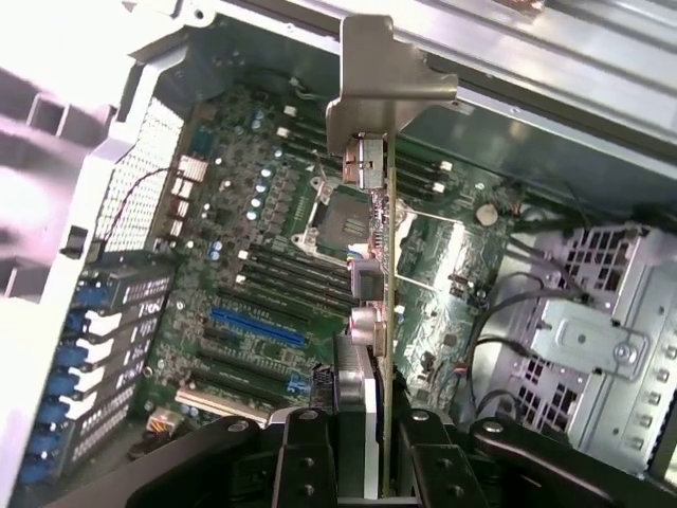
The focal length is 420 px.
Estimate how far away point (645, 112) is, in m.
0.402
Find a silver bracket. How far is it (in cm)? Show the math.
Position in the image: (388, 85)
Edge pixels: (341, 84), (457, 84)
Apparent size = 457 - 341 = 116 px
Real size ≈ 2.6 cm
Depth = focal length × real size / apparent size = 420 × 2.6 / 116 = 9.4 cm
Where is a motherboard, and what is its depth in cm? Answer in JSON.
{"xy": [261, 298], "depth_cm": 38.6}
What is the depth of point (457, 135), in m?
0.328
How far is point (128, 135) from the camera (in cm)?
24.7
